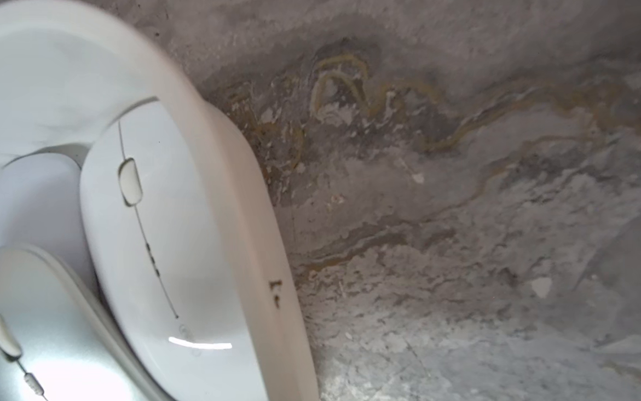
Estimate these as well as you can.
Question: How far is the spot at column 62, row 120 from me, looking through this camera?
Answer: Depth: 117 mm.

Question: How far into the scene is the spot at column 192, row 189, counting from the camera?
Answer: Close to 110 mm.

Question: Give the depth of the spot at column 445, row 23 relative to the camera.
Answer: Depth: 124 mm.

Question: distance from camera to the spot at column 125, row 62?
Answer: The depth is 72 mm.

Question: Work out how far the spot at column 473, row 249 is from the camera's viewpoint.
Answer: It's 129 mm away.

